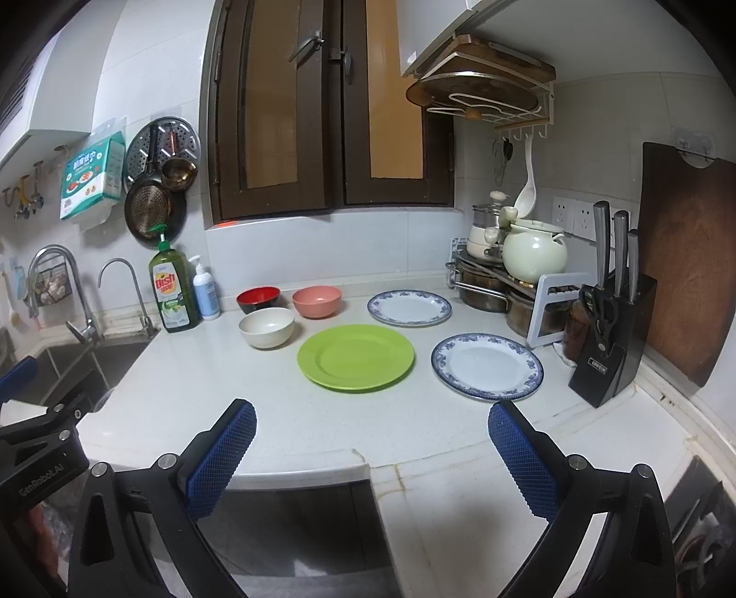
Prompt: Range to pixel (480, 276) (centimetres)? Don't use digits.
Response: Sixty-seven centimetres

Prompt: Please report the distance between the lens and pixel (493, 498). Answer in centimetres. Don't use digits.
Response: Twenty-five centimetres

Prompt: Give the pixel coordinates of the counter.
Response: (285, 414)

